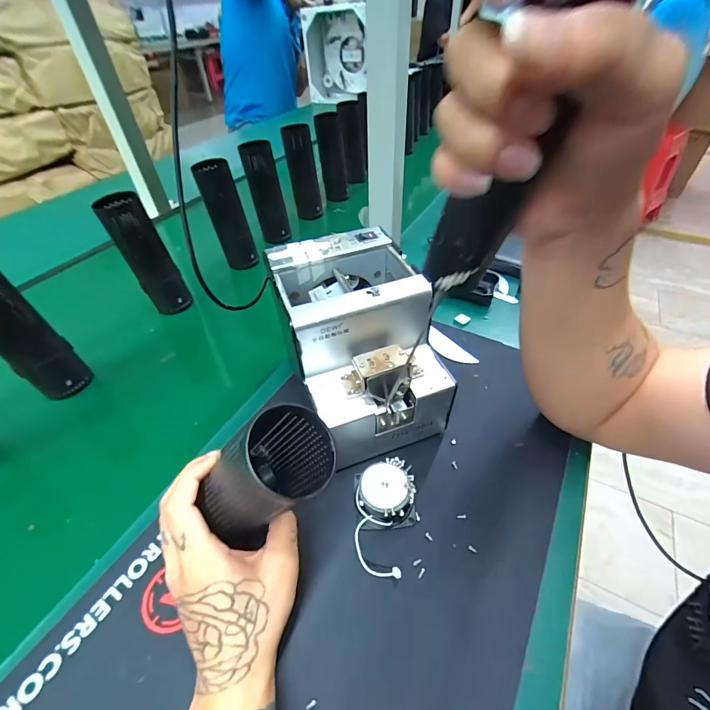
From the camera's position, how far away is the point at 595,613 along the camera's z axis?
381mm

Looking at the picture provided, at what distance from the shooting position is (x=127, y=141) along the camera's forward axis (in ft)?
2.35

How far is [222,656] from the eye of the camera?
0.21 metres

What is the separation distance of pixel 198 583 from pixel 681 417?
35.0 centimetres

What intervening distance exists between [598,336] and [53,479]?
0.61 m

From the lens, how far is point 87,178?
167.3 cm

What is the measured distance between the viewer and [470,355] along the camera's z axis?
0.45 m

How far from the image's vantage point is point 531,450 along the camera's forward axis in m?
0.36

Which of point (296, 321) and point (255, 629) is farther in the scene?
point (296, 321)

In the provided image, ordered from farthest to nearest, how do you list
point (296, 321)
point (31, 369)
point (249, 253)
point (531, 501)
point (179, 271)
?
point (249, 253) > point (179, 271) > point (31, 369) > point (531, 501) > point (296, 321)

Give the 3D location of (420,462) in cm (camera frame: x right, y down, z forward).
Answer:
(6.3, 10.4, 34.8)

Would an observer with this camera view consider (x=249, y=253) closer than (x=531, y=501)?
No

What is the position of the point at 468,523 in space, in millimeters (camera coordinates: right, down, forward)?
(97, 145, 309)

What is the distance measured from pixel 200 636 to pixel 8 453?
0.39 meters

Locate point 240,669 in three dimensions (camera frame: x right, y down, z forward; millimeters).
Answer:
(-66, 183, 209)

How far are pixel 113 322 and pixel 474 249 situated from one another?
552 millimetres

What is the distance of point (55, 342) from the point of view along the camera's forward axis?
1.418 ft

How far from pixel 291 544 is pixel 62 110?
7.017 ft

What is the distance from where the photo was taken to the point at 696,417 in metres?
0.26

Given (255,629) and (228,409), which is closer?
(255,629)

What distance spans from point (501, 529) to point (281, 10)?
2205mm

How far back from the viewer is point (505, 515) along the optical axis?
0.32m

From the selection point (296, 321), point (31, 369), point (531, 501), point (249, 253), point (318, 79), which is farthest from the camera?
point (318, 79)
